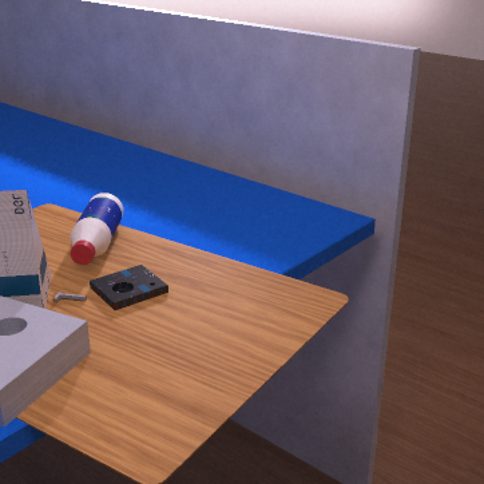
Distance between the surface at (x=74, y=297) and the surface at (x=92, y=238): 101 millimeters
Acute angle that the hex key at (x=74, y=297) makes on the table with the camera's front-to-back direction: 79°
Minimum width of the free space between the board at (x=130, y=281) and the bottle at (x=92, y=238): 35 millimeters
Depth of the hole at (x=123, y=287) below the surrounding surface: 8 millimeters
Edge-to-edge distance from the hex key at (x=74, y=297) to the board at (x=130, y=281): 16 millimeters
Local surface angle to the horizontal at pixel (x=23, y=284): 90°
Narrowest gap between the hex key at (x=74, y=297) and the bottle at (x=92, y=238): 63 millimeters
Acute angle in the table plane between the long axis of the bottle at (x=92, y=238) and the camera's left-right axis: 87°
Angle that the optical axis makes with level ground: 26°
